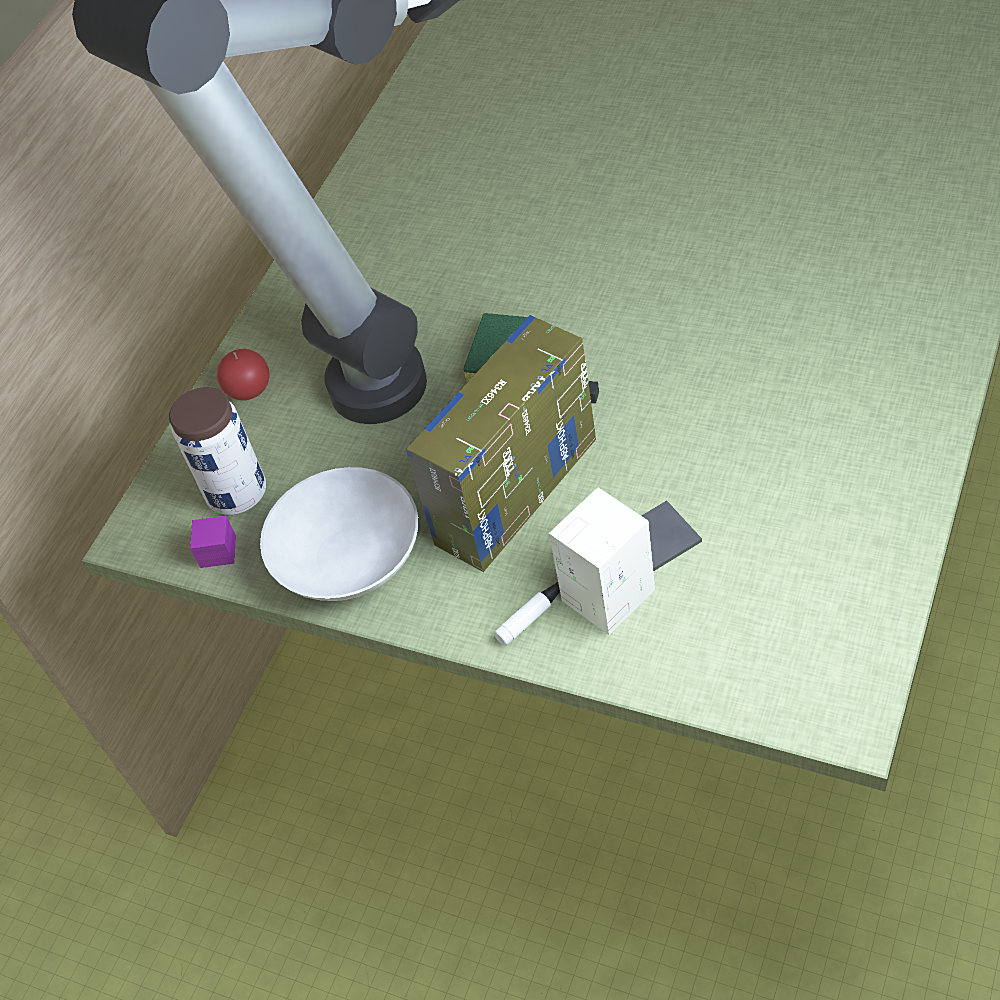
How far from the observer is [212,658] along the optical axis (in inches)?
92.72

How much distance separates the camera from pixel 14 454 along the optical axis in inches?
70.35

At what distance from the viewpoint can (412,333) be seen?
1.67 m

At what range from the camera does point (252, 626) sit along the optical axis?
2.46 m

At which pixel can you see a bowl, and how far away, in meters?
(339, 533), 1.628 meters

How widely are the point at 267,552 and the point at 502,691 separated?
3.092 feet

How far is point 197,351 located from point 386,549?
25.85 inches

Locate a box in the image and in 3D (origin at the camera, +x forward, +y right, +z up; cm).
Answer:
(603, 560), at (141.4, 9.9, -5.8)

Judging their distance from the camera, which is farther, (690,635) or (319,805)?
(319,805)

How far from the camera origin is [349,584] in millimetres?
1584

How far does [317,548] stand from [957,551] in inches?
51.19

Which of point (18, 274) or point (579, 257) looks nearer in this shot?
point (18, 274)

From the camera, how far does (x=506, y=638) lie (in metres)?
1.50

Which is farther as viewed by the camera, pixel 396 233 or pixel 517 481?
pixel 396 233

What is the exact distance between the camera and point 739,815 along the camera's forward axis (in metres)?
2.26

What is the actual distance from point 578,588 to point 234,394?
1.690 feet

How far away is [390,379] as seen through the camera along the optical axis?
1706mm

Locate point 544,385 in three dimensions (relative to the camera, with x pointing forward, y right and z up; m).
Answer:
(1.508, 0.045, 0.116)

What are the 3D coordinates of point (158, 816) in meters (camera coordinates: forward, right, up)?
(2.314, -0.532, -0.493)
